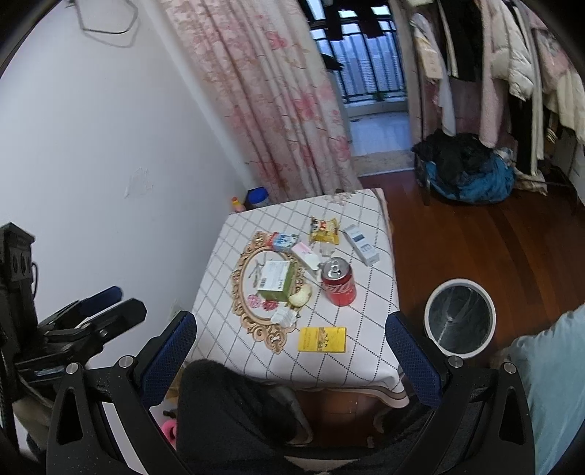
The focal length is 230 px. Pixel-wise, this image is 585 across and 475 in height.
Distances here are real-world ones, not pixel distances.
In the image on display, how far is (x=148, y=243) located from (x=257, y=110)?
2.620ft

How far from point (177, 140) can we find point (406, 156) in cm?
154.8

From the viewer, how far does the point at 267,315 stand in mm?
538

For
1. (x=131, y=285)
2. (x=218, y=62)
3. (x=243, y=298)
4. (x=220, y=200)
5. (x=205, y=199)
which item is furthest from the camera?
(x=220, y=200)

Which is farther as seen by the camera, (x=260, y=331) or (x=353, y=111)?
(x=353, y=111)

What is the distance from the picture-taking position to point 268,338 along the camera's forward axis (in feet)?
1.633

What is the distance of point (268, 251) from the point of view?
0.676 metres

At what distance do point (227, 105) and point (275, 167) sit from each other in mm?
455

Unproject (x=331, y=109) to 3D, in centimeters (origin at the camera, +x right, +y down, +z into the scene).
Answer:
(21.2, -72.4, 100.7)

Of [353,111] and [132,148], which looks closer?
[132,148]

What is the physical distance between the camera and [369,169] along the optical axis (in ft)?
4.881

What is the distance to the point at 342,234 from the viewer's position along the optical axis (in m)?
0.619

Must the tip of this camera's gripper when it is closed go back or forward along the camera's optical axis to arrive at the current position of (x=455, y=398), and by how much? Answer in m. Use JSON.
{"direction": "back", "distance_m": 0.083}

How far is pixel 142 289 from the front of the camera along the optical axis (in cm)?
72.5

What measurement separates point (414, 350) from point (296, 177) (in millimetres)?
1282

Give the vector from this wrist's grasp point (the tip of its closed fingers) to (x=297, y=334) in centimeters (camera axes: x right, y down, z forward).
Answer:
(1.3, 15.7, 35.3)

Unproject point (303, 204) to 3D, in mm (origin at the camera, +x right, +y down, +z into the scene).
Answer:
(43, -148, 759)

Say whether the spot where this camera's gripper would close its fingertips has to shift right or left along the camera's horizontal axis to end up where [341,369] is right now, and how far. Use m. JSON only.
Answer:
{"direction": "right", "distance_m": 0.101}

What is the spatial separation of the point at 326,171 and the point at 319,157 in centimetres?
10.1

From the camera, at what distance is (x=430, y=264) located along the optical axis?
0.900 metres

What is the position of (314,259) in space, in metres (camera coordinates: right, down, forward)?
(0.057, 0.028, 0.540)

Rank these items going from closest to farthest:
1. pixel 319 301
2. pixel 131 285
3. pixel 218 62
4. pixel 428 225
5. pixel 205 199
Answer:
pixel 319 301 < pixel 131 285 < pixel 218 62 < pixel 428 225 < pixel 205 199

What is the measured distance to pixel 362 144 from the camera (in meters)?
1.799

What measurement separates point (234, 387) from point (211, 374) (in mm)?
63

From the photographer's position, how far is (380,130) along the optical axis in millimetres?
1904

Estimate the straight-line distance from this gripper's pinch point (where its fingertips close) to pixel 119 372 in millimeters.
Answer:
99

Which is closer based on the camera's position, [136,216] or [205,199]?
[136,216]
